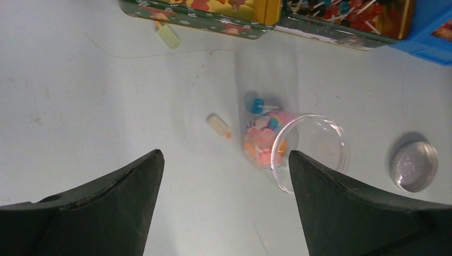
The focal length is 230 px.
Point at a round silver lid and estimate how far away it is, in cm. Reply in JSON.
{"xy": [414, 160], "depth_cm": 37.7}
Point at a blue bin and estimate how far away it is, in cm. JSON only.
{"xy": [430, 48], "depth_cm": 29.5}
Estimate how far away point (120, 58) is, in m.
0.258
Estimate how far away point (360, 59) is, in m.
0.333
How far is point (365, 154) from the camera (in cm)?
35.5
